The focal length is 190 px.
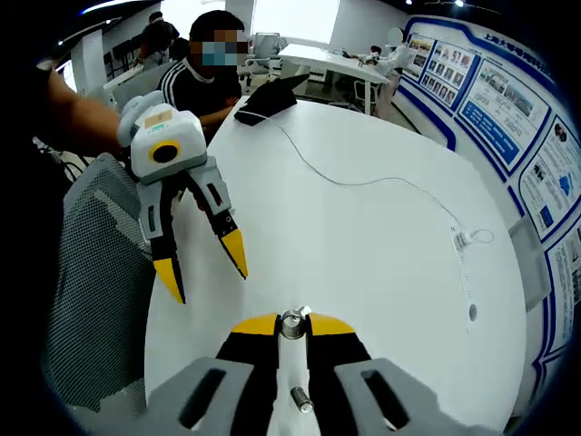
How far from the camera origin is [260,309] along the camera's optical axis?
0.222 meters

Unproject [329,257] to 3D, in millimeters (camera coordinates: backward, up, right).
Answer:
(-274, -48, 51)

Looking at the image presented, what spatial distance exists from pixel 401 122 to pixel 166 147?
3.498 meters

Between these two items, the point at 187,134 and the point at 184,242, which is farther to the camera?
the point at 184,242

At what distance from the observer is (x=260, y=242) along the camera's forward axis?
0.270 m

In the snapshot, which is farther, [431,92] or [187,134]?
[431,92]

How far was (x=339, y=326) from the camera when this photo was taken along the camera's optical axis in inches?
3.27

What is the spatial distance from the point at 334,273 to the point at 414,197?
285 mm

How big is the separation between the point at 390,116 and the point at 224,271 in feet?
11.270

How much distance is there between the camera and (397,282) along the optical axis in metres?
0.265

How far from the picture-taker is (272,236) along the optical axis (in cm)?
27.9

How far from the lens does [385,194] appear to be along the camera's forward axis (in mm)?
365

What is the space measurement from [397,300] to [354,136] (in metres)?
0.425

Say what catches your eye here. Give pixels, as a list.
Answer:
- spring [293,321]

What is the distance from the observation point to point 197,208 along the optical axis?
0.934 feet

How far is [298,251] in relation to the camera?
273mm

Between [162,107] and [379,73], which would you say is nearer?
[162,107]

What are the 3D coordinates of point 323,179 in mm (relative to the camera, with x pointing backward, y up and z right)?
(-358, 86, 56)
